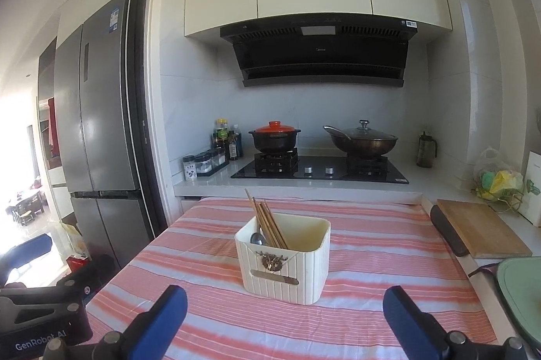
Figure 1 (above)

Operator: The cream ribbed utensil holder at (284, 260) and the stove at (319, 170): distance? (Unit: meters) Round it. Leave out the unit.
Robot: 0.73
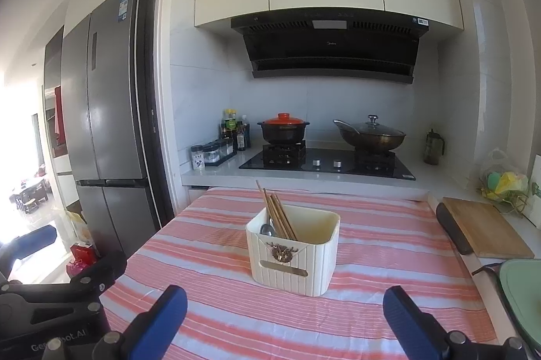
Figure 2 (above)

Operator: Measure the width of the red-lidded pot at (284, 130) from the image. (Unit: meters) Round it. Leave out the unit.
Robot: 0.20
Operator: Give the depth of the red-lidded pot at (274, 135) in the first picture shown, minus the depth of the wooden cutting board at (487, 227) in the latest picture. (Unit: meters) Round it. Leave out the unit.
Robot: 0.56
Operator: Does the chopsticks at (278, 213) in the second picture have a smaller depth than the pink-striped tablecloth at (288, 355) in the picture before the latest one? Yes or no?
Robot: no
